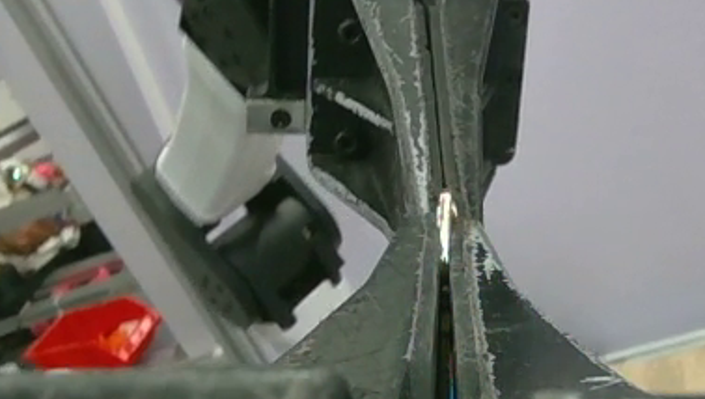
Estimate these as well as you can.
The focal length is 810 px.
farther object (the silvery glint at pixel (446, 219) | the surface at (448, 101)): the surface at (448, 101)
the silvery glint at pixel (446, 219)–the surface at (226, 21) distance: 9.1 in
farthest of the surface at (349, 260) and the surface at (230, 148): the surface at (349, 260)
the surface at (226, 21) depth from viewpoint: 13.6 in
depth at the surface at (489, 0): 7.3 in
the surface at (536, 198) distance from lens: 33.9 in
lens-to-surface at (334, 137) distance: 8.6 in
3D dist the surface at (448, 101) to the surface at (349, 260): 30.9 in
